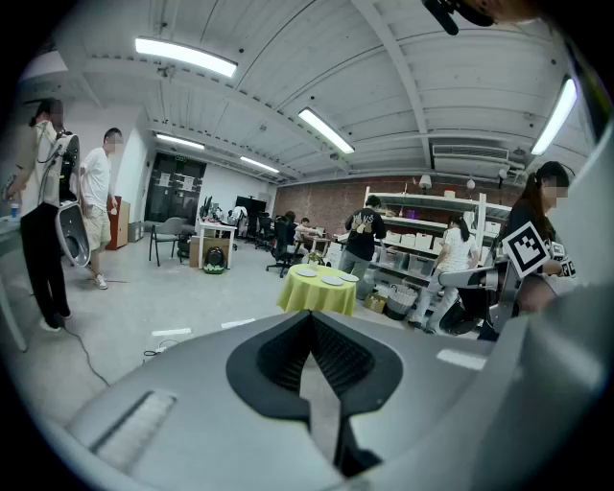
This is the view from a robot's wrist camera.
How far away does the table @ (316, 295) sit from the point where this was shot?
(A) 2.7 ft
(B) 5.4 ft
A
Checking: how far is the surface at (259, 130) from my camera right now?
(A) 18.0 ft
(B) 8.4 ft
B
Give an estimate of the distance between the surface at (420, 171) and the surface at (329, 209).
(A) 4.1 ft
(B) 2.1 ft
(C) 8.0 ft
C
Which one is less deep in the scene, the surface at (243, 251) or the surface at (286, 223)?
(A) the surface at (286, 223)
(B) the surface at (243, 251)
A
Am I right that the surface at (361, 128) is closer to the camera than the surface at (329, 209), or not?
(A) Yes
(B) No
A
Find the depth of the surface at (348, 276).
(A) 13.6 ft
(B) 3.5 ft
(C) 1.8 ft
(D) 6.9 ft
B
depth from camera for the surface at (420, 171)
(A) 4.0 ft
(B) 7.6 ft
B
